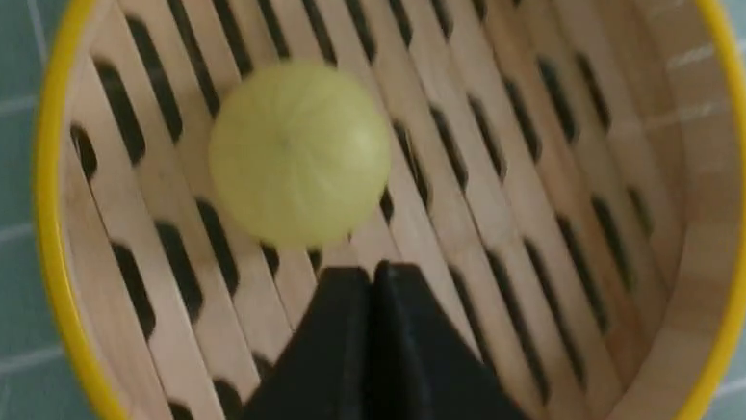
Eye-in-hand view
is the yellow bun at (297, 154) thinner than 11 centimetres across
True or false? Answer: True.
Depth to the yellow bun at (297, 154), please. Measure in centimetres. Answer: I'd estimate 25.0 centimetres.
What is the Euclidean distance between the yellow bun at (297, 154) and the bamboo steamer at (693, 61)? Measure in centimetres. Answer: 13.8 centimetres
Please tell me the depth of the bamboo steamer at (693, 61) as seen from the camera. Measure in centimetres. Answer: Somewhere near 28.9 centimetres.
